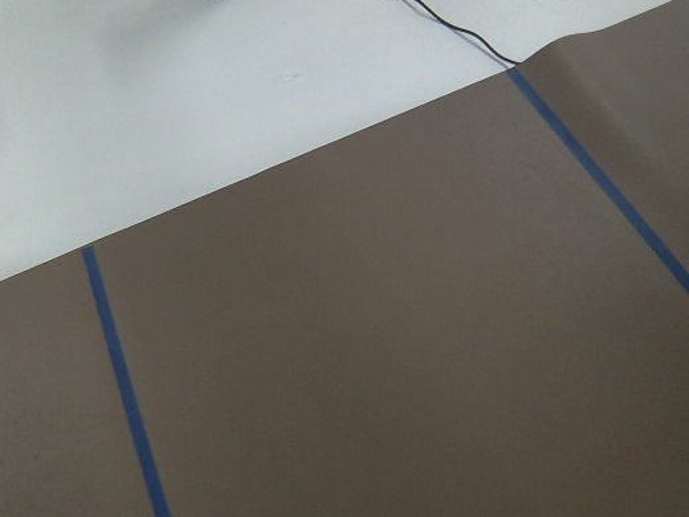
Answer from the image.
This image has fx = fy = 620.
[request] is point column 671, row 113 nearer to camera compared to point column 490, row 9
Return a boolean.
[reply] True
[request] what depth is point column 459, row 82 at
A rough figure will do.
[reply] Approx. 70 cm.
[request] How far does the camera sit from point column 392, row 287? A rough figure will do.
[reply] Approx. 47 cm.
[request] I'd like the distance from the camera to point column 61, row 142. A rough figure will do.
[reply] Approx. 72 cm.
